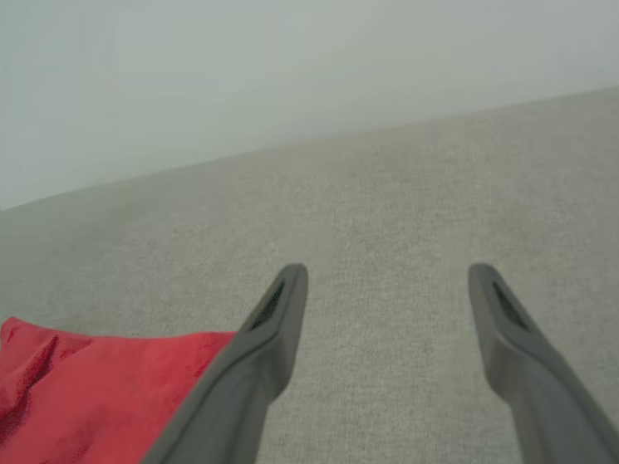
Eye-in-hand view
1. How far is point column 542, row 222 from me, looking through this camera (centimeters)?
Measured from the camera, point column 542, row 222 is 25.8 centimeters away.
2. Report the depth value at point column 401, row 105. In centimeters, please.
Looking through the camera, point column 401, row 105 is about 62.5 centimeters away.
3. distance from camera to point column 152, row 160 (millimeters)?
Along the camera's viewing axis, point column 152, row 160 is 836 millimeters out.
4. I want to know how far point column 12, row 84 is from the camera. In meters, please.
The distance between the lens and point column 12, row 84 is 0.801 meters.
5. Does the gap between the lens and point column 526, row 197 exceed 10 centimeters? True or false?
True
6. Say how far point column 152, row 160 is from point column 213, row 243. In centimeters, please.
A straight line from point column 152, row 160 to point column 213, row 243 would be 52.4 centimeters long.
